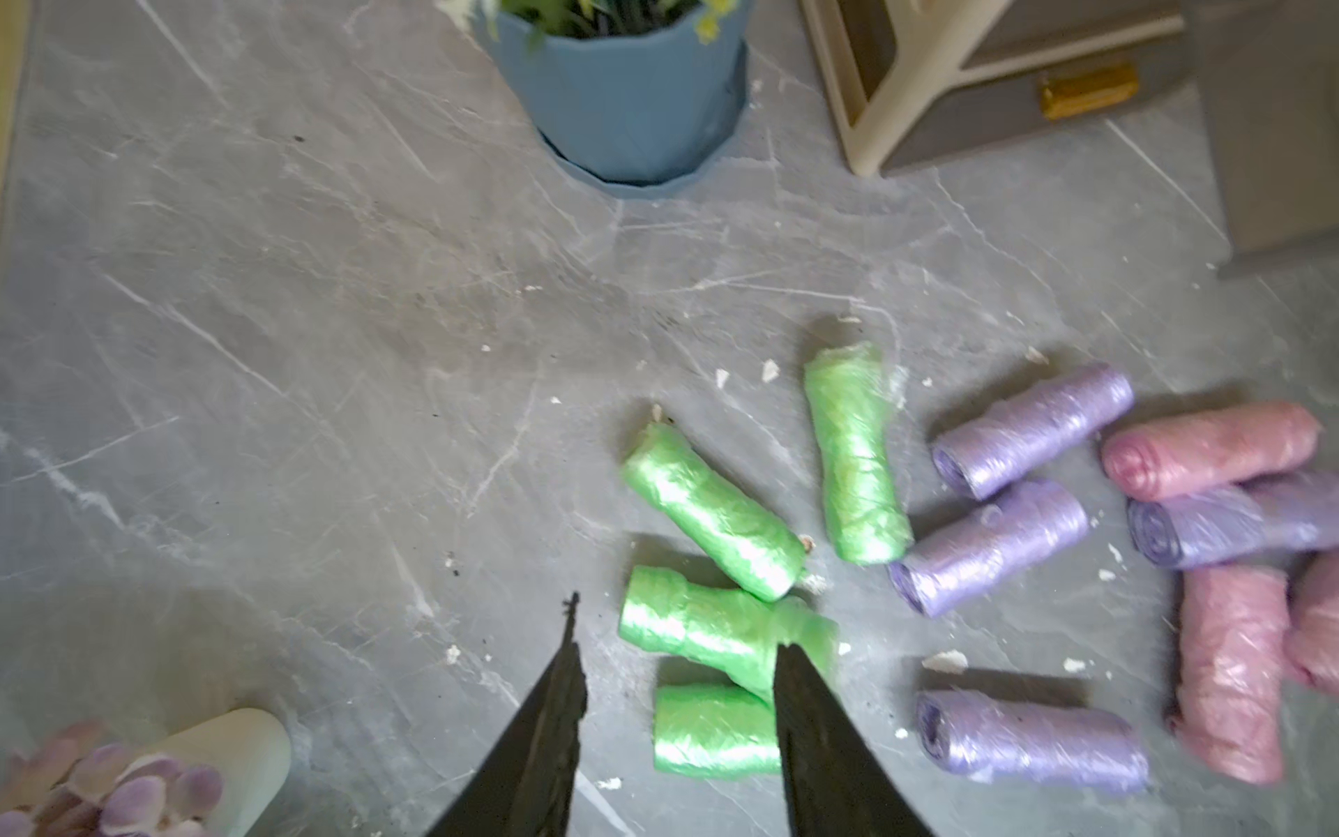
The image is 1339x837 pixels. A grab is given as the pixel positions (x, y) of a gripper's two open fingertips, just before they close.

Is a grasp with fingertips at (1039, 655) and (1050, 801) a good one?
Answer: Yes

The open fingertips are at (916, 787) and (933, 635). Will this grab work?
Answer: No

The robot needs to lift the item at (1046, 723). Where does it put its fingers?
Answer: [[973, 799], [1034, 651]]

